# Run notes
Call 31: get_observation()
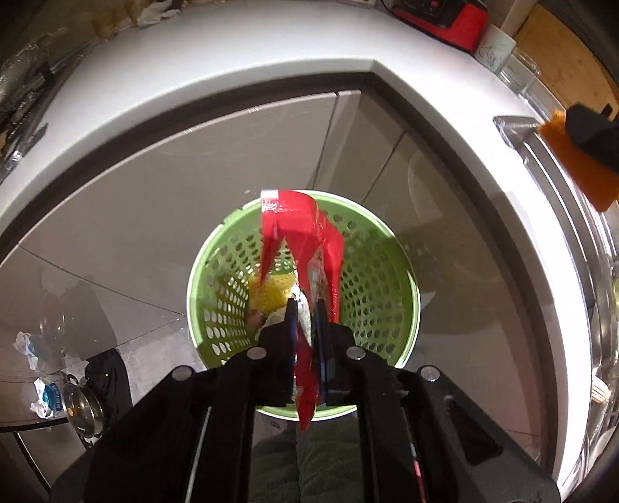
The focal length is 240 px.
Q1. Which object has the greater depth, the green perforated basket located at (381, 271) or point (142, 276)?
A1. Farther: point (142, 276)

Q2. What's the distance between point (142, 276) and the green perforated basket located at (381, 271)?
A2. Close to 41.7 centimetres.

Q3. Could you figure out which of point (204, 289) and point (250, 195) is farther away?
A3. Point (250, 195) is farther.

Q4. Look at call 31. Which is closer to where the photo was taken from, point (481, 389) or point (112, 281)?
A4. Point (481, 389) sits closer.

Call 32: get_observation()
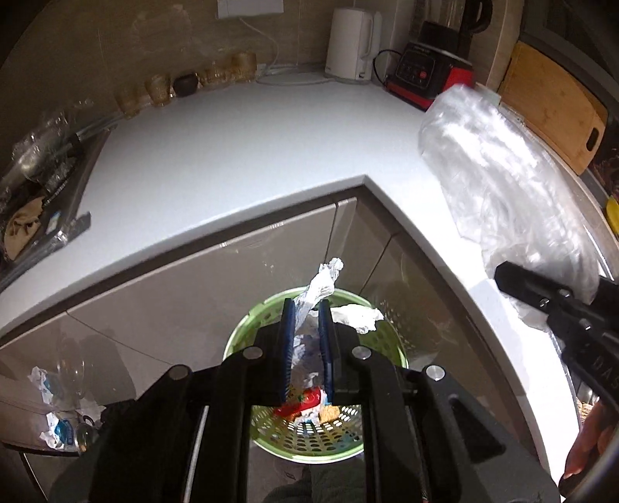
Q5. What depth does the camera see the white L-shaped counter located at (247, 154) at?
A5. Roughly 30.6 centimetres.

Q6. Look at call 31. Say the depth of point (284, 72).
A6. The camera is 17.1 centimetres from point (284, 72).

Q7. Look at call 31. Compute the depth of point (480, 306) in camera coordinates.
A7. Depth: 20.9 centimetres.

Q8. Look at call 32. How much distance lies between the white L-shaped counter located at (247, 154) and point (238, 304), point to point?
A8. Close to 26.5 centimetres.

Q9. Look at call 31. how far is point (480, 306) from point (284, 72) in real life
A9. I get 31.3 centimetres.

